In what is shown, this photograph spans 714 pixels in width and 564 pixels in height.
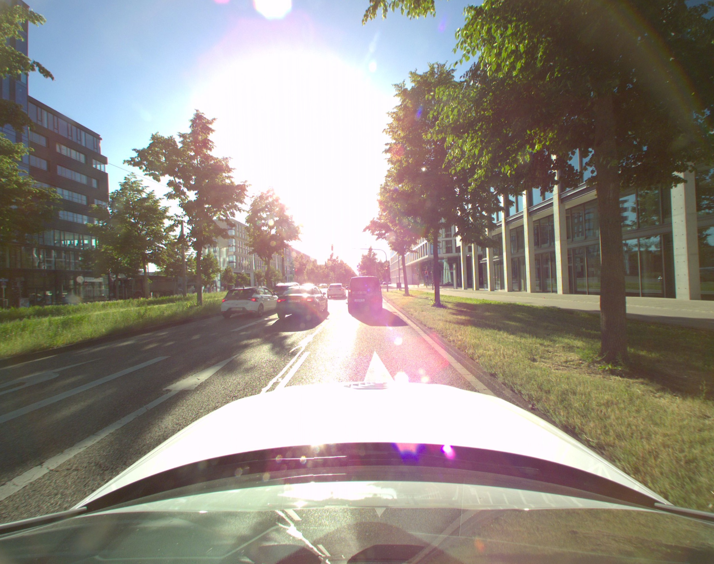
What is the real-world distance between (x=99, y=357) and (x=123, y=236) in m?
22.8

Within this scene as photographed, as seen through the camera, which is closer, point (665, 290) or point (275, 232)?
point (665, 290)

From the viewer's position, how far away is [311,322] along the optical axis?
1052 centimetres

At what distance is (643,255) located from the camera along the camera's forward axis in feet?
51.5

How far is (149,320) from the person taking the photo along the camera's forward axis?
31.3ft

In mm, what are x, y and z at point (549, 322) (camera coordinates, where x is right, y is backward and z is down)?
(5591, -7966, 1235)

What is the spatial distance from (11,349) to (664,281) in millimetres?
25897

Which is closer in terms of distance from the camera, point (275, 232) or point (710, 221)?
point (710, 221)

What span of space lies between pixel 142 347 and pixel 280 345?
3.69m

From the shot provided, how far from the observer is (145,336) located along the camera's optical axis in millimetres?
8770

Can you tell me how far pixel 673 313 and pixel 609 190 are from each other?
8378 millimetres

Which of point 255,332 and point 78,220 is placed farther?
point 78,220

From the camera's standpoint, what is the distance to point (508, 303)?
1407 centimetres

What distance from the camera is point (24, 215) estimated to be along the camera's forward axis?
15.8m

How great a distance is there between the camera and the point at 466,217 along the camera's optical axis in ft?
43.0

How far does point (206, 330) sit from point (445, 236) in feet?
185

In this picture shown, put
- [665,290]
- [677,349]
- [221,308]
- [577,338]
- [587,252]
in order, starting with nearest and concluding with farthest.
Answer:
[677,349] < [577,338] < [221,308] < [665,290] < [587,252]

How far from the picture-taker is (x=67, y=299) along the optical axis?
44.9 meters

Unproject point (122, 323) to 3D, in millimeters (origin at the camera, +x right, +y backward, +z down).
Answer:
(-8309, -9287, 1474)

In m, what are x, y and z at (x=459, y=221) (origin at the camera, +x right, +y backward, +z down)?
(4.84, -13.20, -2.86)

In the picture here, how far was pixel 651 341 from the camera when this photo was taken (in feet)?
17.9

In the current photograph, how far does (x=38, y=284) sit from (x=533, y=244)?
199 feet

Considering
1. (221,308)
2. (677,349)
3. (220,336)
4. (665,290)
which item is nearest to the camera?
(677,349)
